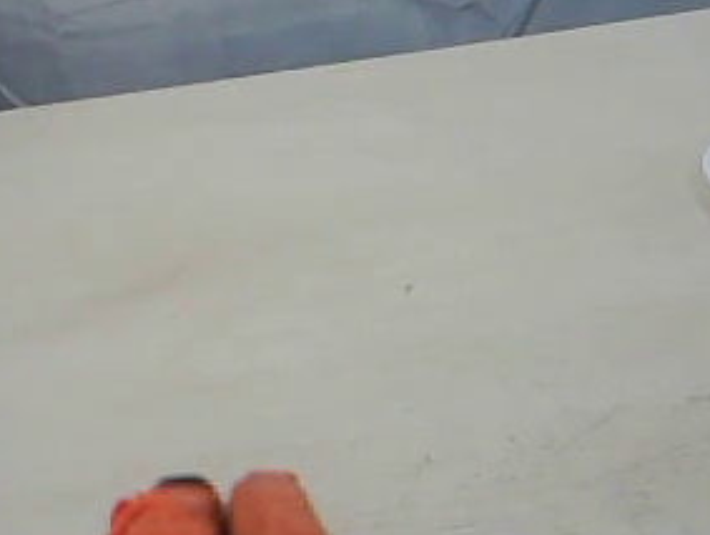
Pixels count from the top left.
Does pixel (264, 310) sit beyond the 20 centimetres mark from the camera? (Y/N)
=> Y
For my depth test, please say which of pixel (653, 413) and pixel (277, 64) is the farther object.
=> pixel (277, 64)
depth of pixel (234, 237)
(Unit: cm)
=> 55.9 centimetres
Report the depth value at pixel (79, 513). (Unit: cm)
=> 40.7 centimetres
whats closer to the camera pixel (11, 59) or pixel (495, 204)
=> pixel (495, 204)
